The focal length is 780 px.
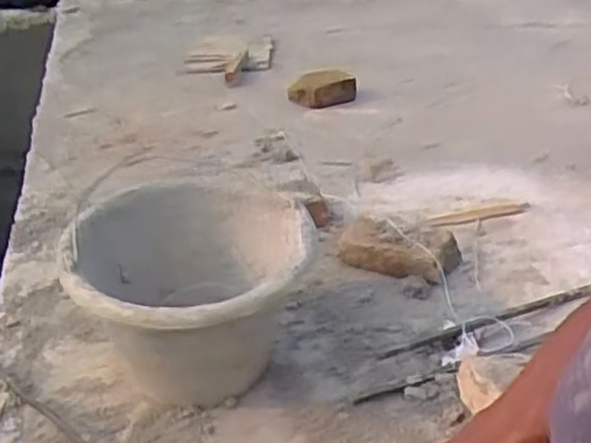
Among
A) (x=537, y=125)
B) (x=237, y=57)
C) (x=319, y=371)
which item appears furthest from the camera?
(x=237, y=57)

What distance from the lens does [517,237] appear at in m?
1.094

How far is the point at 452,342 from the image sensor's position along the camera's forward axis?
866 mm

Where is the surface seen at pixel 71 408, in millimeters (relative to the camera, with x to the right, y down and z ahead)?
(-231, 194, 799)

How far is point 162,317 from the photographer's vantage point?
67.6 centimetres

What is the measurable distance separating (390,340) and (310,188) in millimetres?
343

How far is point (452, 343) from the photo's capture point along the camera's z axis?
2.839 ft

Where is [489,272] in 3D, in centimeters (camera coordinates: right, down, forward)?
(25.1, 6.7, 101.7)

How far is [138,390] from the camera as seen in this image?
2.649ft

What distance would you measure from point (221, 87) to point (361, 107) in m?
0.380

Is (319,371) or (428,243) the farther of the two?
(428,243)

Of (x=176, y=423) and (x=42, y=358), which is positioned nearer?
(x=176, y=423)

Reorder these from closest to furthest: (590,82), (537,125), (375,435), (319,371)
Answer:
(375,435) → (319,371) → (537,125) → (590,82)

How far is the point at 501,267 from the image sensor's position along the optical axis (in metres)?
1.027

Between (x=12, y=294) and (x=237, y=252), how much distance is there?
1.062ft

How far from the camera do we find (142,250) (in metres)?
0.884

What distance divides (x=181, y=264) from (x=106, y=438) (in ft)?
0.726

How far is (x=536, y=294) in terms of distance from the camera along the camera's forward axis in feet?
3.189

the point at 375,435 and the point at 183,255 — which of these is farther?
the point at 183,255

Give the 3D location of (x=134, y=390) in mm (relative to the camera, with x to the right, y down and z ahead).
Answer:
(-168, 177, 810)

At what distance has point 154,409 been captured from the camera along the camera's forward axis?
79.4 cm

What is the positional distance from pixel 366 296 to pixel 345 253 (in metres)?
0.088

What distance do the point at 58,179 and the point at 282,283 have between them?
0.771 metres
